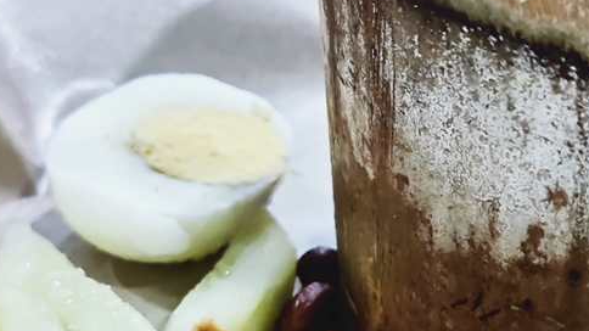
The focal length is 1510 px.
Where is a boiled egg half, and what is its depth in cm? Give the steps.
Location: (167, 164)
Endpoints: (51, 190), (291, 136)
Apparent size = sqrt((291 - 51)^2 + (190 - 136)^2) = 246 px
Physical size ≈ 4.5 cm
Distance = focal length * physical size / apparent size = 1510 * 4.5 / 246 = 27.6 cm
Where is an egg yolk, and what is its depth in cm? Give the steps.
Location: (209, 145)
Endpoints: (130, 136), (286, 152)
Apparent size = sqrt((286 - 130)^2 + (152 - 136)^2) = 157 px
Physical size ≈ 2.9 cm
Distance = focal length * physical size / apparent size = 1510 * 2.9 / 157 = 27.9 cm
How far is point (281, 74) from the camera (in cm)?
32.9
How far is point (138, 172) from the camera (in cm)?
27.4
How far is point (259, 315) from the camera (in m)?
0.270
